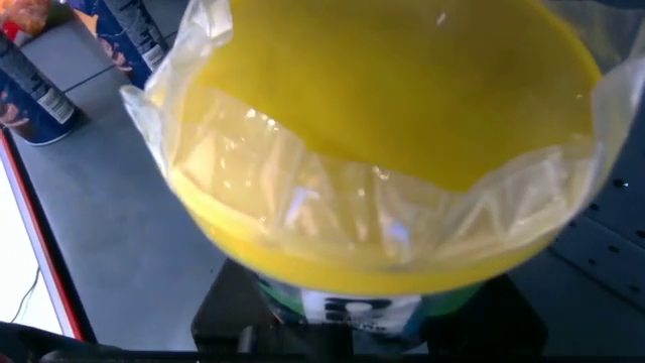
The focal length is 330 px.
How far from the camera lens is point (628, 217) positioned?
188 mm

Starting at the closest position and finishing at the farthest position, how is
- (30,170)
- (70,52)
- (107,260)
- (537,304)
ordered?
1. (537,304)
2. (107,260)
3. (30,170)
4. (70,52)

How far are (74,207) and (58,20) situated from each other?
414 millimetres

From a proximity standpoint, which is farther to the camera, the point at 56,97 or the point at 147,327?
the point at 56,97

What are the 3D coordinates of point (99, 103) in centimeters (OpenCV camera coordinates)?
(-27.3, -9.5, 40.5)

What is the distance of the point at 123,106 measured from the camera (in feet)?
1.296

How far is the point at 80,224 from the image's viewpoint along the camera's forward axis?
1.003 feet

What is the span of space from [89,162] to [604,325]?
46.8 centimetres

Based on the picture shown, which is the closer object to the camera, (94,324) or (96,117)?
(94,324)

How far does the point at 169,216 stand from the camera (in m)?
0.298

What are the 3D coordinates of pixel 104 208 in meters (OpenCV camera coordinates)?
(-0.206, 0.026, 0.313)

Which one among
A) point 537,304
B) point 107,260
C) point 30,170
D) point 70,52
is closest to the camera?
point 537,304

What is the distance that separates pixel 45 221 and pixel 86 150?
8.5cm

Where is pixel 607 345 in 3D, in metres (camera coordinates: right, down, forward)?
(0.184, 0.106, 0.212)

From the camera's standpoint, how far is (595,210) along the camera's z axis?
0.201m

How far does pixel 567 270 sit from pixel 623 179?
0.091 meters

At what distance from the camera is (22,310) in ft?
0.899

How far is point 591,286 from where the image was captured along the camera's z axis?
0.231 meters

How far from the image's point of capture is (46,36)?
519mm

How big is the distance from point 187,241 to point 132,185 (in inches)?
3.84

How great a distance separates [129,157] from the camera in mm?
346

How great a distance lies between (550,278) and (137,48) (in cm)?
44.2

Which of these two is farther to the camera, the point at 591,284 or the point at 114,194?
the point at 114,194
